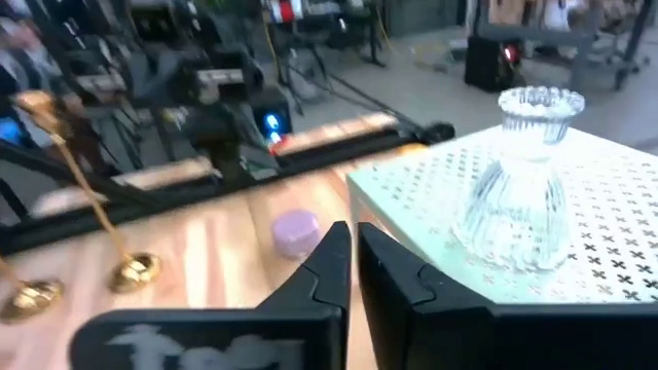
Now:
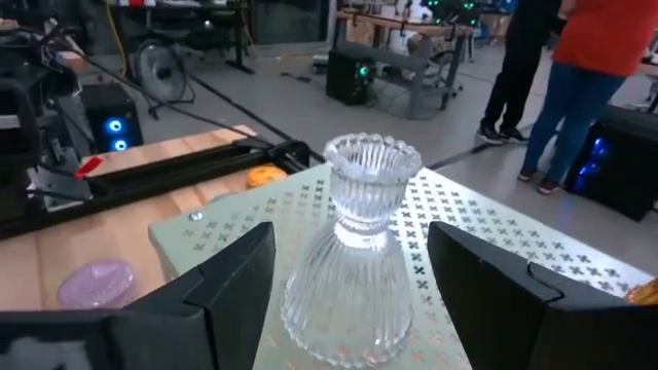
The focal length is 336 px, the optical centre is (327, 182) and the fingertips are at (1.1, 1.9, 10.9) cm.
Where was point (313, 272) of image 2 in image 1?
[481, 199]
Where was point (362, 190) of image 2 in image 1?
[530, 127]
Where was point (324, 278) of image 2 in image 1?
[492, 202]
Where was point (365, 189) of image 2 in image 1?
[533, 126]
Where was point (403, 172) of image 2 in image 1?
[568, 110]
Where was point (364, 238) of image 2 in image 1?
[530, 166]
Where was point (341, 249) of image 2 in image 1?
[510, 177]
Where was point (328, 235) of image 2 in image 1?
[495, 171]
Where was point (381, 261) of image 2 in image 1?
[546, 187]
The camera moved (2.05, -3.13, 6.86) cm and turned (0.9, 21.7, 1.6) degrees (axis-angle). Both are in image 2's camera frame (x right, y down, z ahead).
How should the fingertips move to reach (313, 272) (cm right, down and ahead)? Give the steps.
Match in image 1: (481, 199)
Lens distortion: small
Without the rotation = (481, 199) rotated by (-0.9, -21.7, -1.6) degrees = (345, 200)
Shift in y = 200 - 272 = -72 px
Pixels from centre = 200 - 182 = 18 px
Depth = (focal length * move down - pixels from centre * move ahead) / shift = (336 * (-3.13) - 18 * 6.86) / (-72) = (-1051.68 - 123.48) / (-72) = -1175.16 / (-72) = 16.3 cm
Right of the camera = (x - centre x) * depth / focal length = (313 - 327) * 16.3 / 336 = -0.7 cm
Down from the camera = (y - centre y) * depth / focal length = (272 - 182) * 16.3 / 336 = 4.4 cm
Offset = (right, down, depth) - fingertips = (-0.7, 4.4, 16.3) - (1.1, 1.9, 10.9) = (-1.8, 2.5, 5.4) cm
Between the fingers? no
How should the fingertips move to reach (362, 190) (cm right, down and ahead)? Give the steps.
Match in image 1: (530, 127)
Lens distortion: small
Without the rotation = (530, 127) rotated by (-0.9, -21.7, -1.6) degrees = (381, 136)
Shift in y = 136 - 190 = -54 px
Pixels from centre = 136 - 182 = -46 px
Depth = (focal length * move down - pixels from centre * move ahead) / shift = (336 * (-3.13) - (-46) * 6.86) / (-54) = (-1051.68 - (-315.56)) / (-54) = -736.12 / (-54) = 13.6 cm
Right of the camera = (x - centre x) * depth / focal length = (362 - 327) * 13.6 / 336 = 1.4 cm
Down from the camera = (y - centre y) * depth / focal length = (190 - 182) * 13.6 / 336 = 0.3 cm
Offset = (right, down, depth) - fingertips = (1.4, 0.3, 13.6) - (1.1, 1.9, 10.9) = (0.3, -1.6, 2.7) cm
Between the fingers? no
